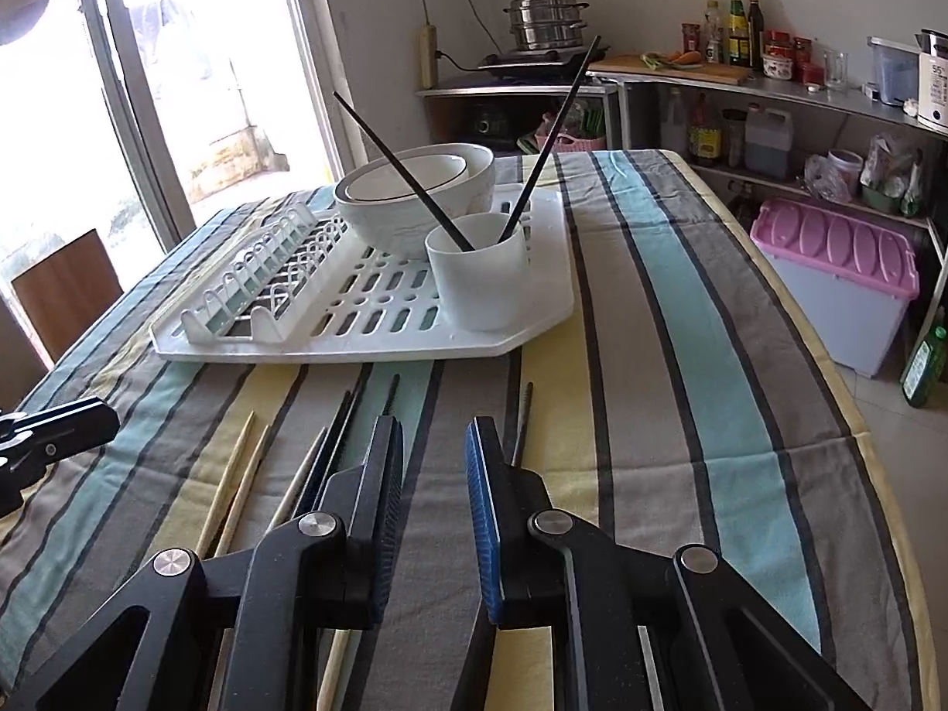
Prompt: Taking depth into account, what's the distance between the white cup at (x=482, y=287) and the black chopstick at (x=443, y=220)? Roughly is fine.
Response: 7 cm

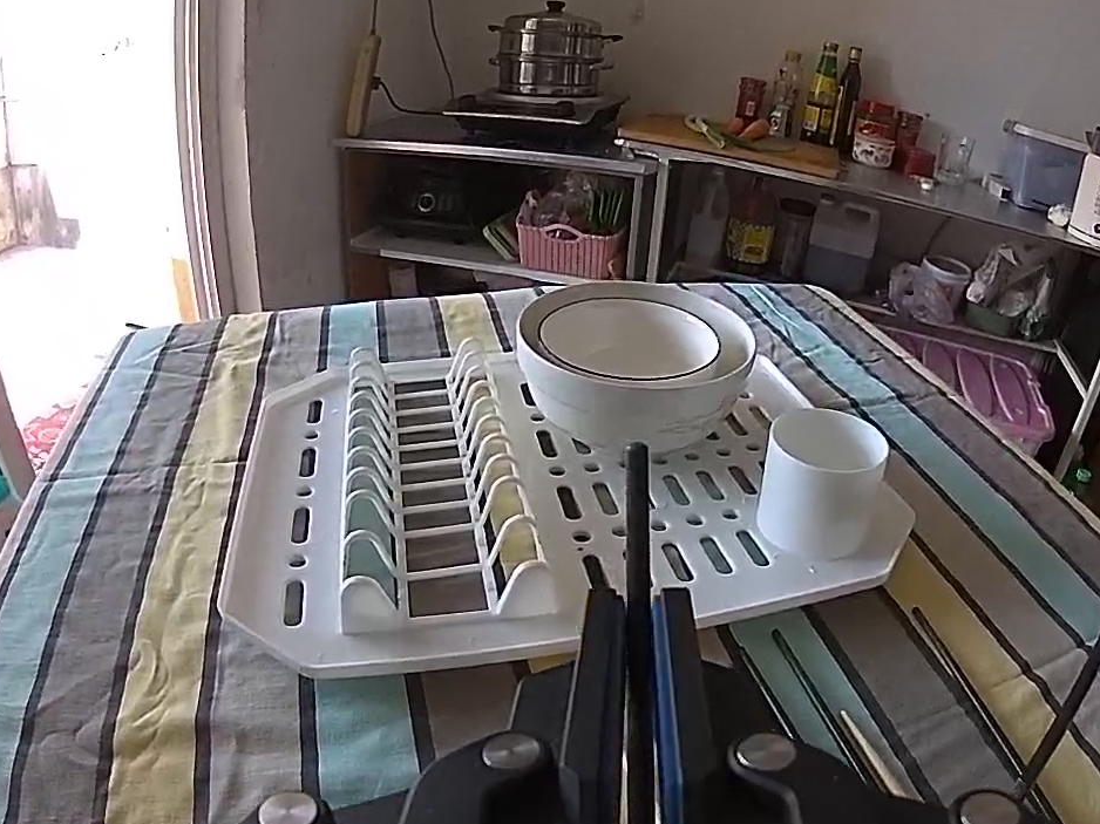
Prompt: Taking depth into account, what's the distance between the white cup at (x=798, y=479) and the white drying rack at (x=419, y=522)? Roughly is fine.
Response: 22 cm

